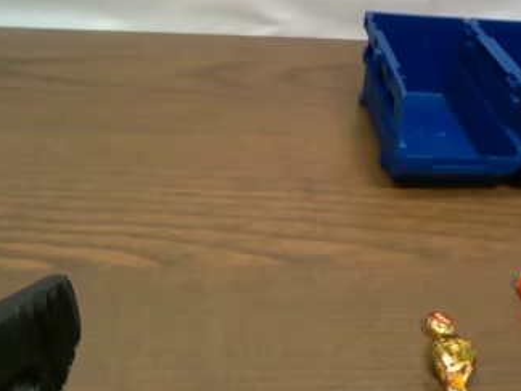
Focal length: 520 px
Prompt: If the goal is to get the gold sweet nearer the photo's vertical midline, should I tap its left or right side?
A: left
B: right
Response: B

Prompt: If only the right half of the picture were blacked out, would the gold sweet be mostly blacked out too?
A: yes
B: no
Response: A

